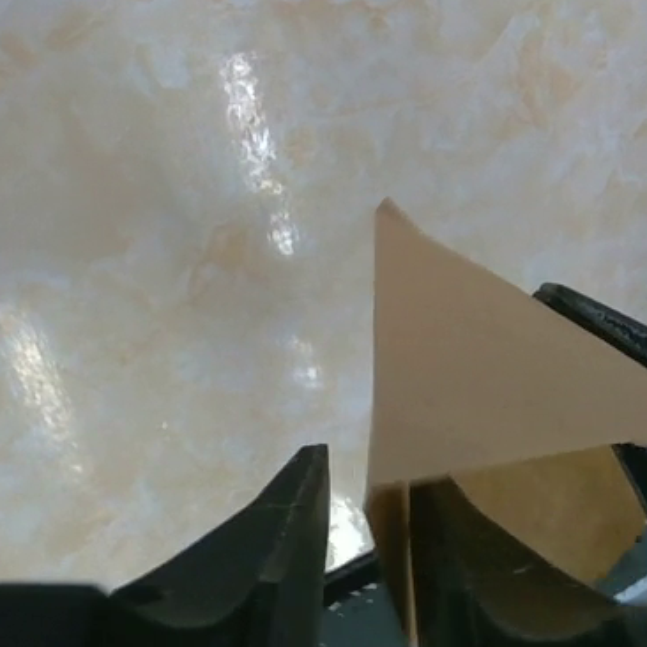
Query: How far to the left or right of where the gripper is pointing is the paper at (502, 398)? Answer in cm. Digits only. Count right as positive.
Result: 2.5
